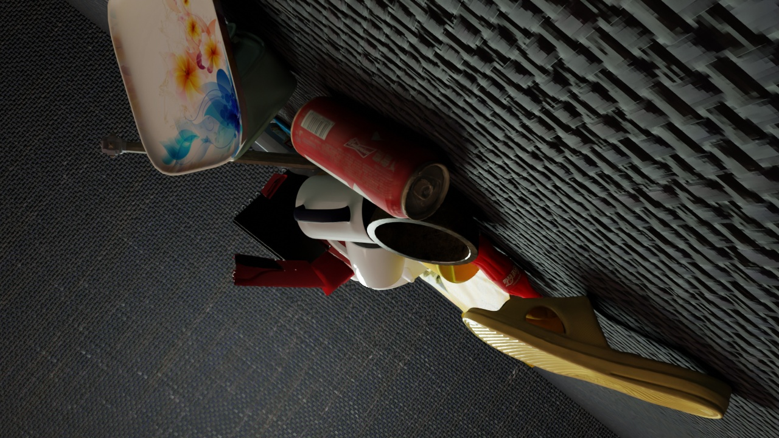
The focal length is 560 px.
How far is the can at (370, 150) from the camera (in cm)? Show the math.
Edges: (300, 108), (442, 203)
Physical span ≈ 16.1 cm
Span in pixels = √((442 − 300)² + (203 − 108)²) = 171 px
Distance from the camera = focal length × physical span ÷ span in pixels = 560 × 16.1 ÷ 171 = 52.7 cm
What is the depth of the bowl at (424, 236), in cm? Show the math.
Edges: (380, 246), (471, 215)
Physical span ≈ 10.4 cm
Span in pixels = √((471 − 380)² + (246 − 215)²) = 96 px
Distance from the camera = focal length × physical span ÷ span in pixels = 560 × 10.4 ÷ 96 = 60.7 cm
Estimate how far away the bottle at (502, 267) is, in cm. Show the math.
Edges: (479, 240), (541, 297)
Physical span ≈ 10.1 cm
Span in pixels = √((541 − 479)² + (297 − 240)²) = 84 px
Distance from the camera = focal length × physical span ÷ span in pixels = 560 × 10.1 ÷ 84 = 67.3 cm
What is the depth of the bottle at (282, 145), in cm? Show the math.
Edges: (269, 125), (324, 173)
Physical span ≈ 13.9 cm
Span in pixels = √((324 − 269)² + (173 − 125)²) = 73 px
Distance from the camera = focal length × physical span ÷ span in pixels = 560 × 13.9 ÷ 73 = 106.6 cm
